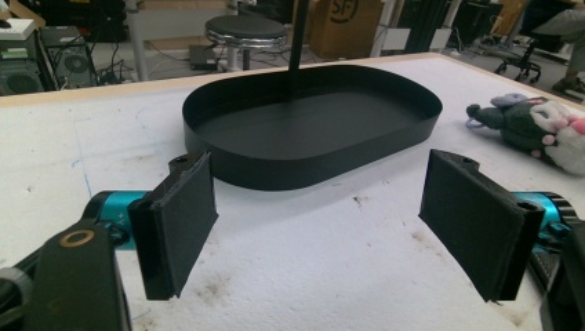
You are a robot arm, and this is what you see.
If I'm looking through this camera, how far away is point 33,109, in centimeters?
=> approximately 28.2 centimeters
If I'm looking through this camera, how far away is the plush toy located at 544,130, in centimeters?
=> approximately 30.9 centimeters
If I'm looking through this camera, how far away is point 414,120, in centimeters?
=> approximately 36.3 centimeters
